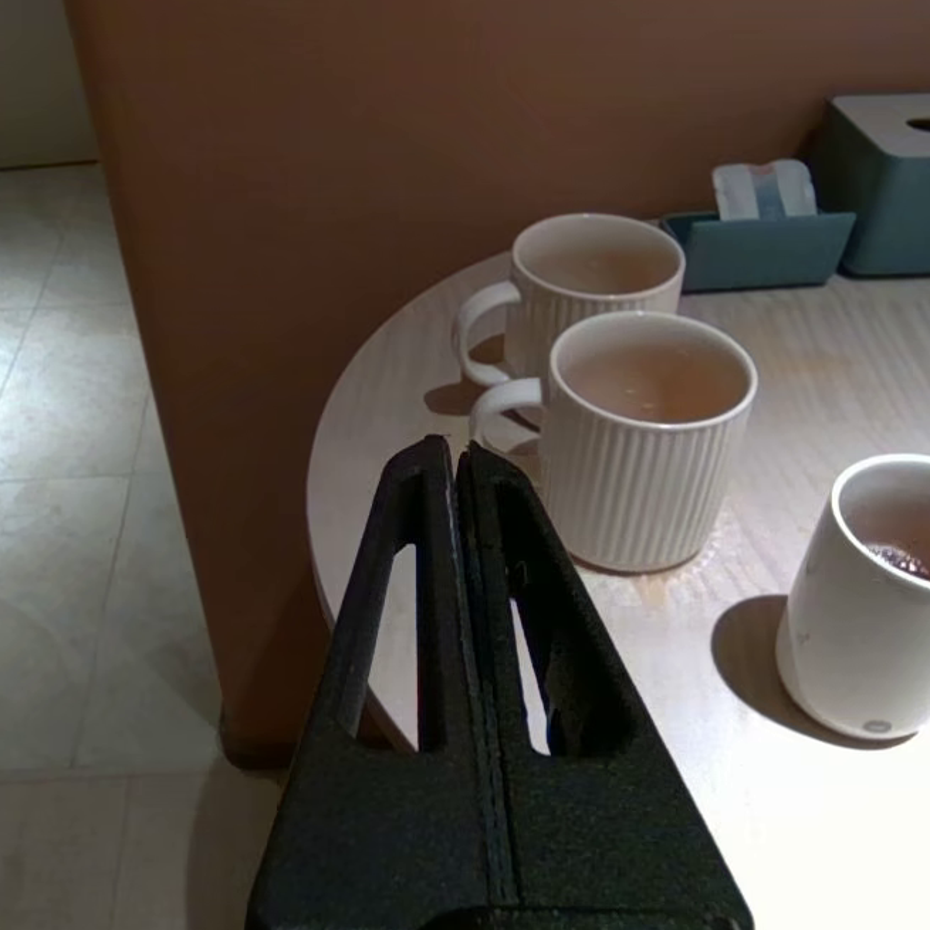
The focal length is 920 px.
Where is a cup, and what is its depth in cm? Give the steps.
Location: (643, 395)
Edge pixels: (561, 335), (715, 519)
Span in the image = √((715 − 561)² + (519 − 335)²) = 240 px
Real span ≈ 11.4 cm
Distance = focal length × real span / span in the image = 920 × 11.4 / 240 = 43.7 cm
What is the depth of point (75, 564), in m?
1.478
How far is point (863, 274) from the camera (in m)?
0.663
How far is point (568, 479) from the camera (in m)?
0.436
